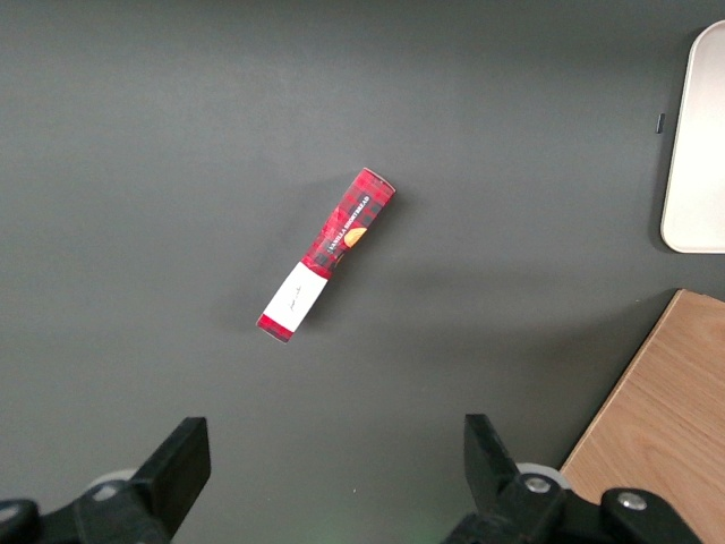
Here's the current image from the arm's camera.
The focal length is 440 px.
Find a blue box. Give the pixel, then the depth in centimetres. No blue box in view
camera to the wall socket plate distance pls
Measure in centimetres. Not in the image
